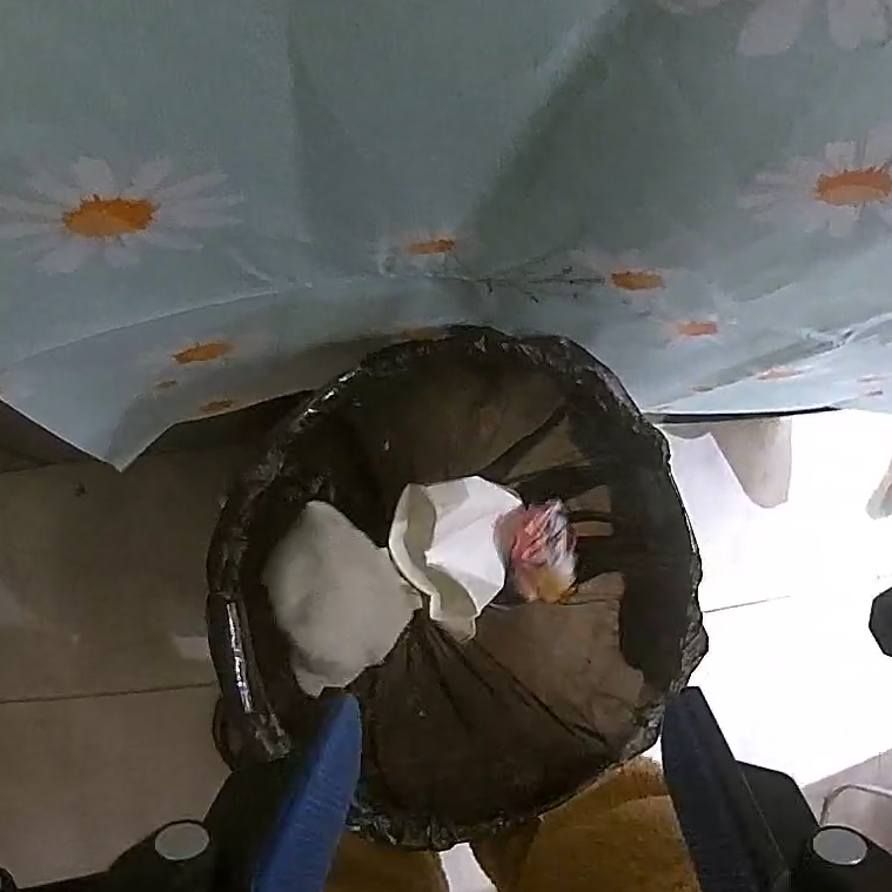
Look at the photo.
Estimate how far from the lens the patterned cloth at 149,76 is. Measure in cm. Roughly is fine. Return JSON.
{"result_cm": 9}
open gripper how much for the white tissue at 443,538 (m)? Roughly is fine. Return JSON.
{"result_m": 0.06}
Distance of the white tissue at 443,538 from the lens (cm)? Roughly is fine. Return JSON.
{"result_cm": 39}
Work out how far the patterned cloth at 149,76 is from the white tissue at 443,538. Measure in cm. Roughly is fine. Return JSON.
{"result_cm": 31}
